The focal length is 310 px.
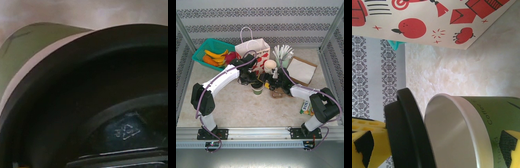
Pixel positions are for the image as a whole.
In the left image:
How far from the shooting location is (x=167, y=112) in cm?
8.9

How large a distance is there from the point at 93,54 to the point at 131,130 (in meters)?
0.024

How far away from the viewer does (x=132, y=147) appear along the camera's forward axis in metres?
0.091

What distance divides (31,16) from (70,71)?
0.466ft

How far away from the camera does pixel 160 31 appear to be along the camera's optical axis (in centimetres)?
8.7

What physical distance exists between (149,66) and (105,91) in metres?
0.016

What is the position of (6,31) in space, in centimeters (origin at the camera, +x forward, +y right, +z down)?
(21.1, -5.4, -3.7)

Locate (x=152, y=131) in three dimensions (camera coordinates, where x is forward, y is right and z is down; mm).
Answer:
(90, 19, 13)

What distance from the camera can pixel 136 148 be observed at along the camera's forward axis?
3.59 inches

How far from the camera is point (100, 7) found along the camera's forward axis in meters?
0.233

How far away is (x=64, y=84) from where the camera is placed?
0.086 metres

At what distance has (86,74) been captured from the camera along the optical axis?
0.280ft

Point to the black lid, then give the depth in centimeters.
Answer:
[126,80], 8.2 centimeters

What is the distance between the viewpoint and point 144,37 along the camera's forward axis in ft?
0.280

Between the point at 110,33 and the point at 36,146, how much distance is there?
0.037 metres
